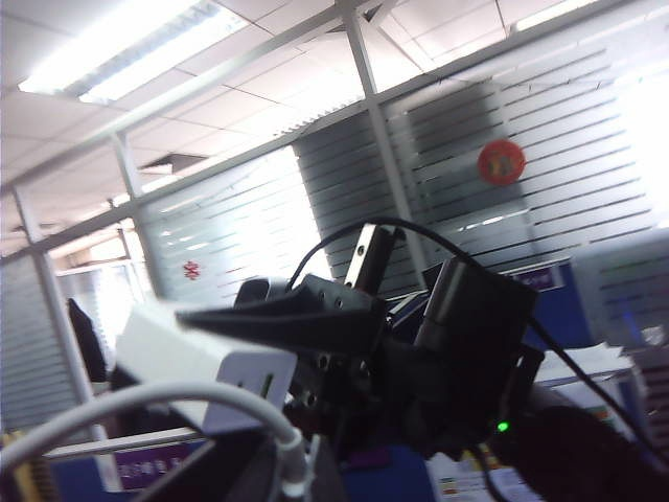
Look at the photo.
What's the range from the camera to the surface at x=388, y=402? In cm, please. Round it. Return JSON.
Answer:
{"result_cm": 26}
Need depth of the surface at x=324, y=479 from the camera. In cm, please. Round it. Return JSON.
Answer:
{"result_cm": 8}
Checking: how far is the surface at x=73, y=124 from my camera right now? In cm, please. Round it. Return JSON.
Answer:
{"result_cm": 302}
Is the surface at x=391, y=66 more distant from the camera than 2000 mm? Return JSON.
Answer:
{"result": true}
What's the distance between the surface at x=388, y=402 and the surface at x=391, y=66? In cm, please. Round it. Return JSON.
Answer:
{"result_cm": 238}
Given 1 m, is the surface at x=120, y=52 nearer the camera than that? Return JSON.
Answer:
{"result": false}
